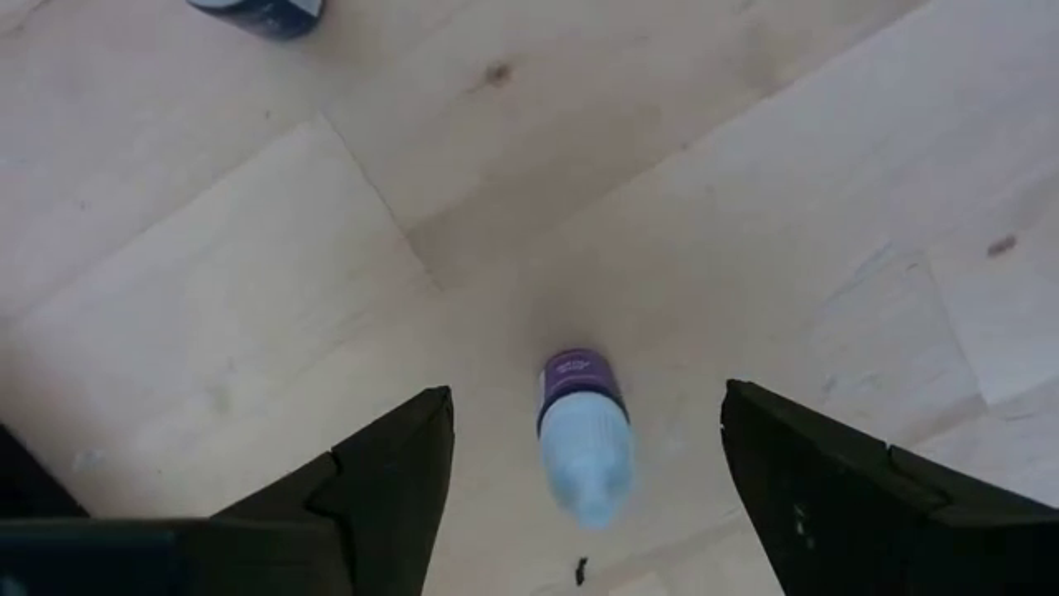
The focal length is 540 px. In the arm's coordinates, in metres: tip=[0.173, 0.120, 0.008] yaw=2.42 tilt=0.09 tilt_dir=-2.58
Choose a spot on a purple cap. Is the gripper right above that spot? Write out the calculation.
Purple cap: pixel (581, 434)
Going straight down, the gripper lands at: (583, 397)
Gap right in the picture ~ -0.003 m
Gap up in the picture ~ 0.000 m
Picture right, in the arm's axes = (cos(yaw), sin(yaw)) = (cos(2.42), sin(2.42)) = (-0.751, 0.661)
Picture up, in the arm's axes = (-sin(yaw), cos(yaw)) = (-0.661, -0.751)
Move = gap right * picture right + gap up * picture up = -0.003 * (-0.751, 0.661) + 0.000 * (-0.661, -0.751) = (0.002, -0.002) m
New position = tip + move = (0.173, 0.120) + (0.002, -0.002) = (0.175, 0.118) m
Length of the move = sqrt(0.002**2 + (-0.002)**2) = 0.003 m
Lined up (within 0.02 m)? 0.003 < 0.02, so yes
